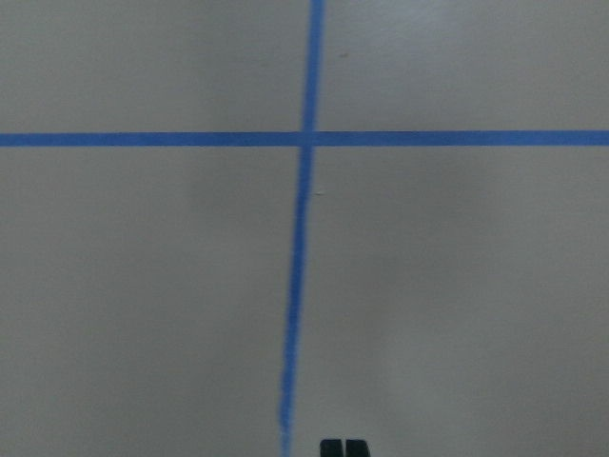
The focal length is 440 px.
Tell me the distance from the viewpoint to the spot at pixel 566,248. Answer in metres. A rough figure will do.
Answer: 0.29 meters
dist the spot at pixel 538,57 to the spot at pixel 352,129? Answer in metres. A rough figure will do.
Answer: 0.13 meters
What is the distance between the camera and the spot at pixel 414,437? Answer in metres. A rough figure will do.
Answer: 0.30 meters
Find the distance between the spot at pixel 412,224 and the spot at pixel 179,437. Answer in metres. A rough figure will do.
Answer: 0.23 meters
